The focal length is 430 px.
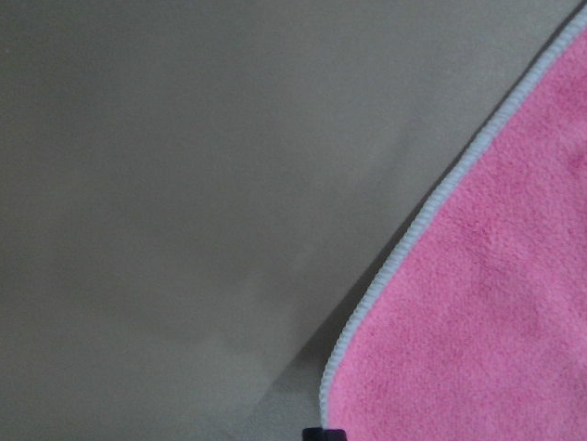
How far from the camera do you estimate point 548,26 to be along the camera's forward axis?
0.19 metres

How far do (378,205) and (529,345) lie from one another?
0.314 feet

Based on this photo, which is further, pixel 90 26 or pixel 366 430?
pixel 366 430

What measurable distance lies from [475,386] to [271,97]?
157 millimetres

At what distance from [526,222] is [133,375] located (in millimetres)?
182

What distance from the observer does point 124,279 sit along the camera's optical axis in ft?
0.58

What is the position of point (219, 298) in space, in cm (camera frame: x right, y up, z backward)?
(-3.2, -3.3, -18.3)

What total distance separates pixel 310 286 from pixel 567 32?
15.9 centimetres

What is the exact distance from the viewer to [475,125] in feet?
0.61

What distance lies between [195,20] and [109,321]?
12.7 cm

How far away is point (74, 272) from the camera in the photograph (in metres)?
0.17

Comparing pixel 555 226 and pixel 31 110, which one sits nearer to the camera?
pixel 31 110

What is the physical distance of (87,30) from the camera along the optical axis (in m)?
0.17

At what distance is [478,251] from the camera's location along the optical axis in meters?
0.19

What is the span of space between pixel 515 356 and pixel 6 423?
0.732ft

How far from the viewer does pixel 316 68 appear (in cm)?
17.9

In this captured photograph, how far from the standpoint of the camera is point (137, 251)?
17.7 centimetres

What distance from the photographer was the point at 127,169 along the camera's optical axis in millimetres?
173

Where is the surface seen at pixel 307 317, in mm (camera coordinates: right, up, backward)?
(6, -43, -189)

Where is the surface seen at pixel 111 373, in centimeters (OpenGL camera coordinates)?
(-7.7, -6.5, -18.1)

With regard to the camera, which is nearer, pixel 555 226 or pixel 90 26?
pixel 90 26
